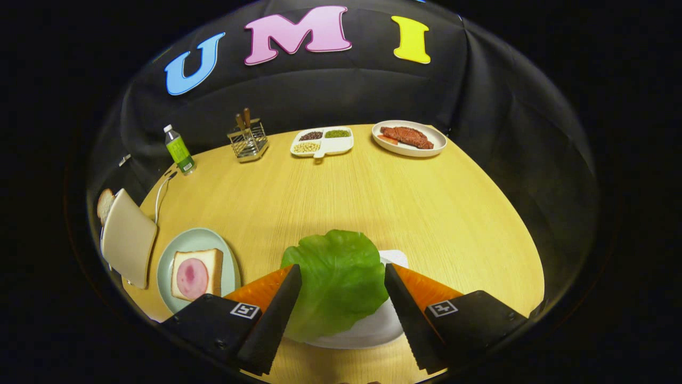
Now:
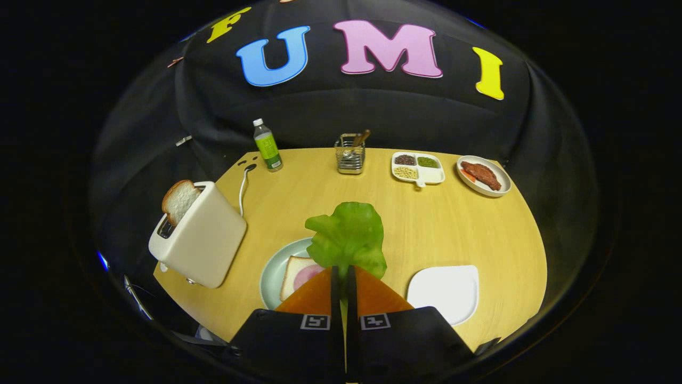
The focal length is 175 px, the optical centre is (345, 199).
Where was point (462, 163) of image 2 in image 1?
[381, 129]
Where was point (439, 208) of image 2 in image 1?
[343, 179]
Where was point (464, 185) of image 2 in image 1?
[382, 150]
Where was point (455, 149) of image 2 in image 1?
[378, 119]
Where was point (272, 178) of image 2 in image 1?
[184, 181]
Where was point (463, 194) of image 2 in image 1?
[380, 159]
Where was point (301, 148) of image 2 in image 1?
[218, 147]
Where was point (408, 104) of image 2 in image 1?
[314, 81]
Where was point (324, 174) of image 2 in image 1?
[226, 167]
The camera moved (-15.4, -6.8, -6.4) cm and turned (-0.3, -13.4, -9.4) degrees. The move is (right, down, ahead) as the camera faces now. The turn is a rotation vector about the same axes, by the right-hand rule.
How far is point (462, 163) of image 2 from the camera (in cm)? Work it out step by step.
Same point in image 1: (381, 129)
Lens distortion: too large to triangulate
Depth ≈ 48.9 cm
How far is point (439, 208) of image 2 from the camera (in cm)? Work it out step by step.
Same point in image 1: (343, 179)
Lens distortion: too large to triangulate
Depth ≈ 39.4 cm
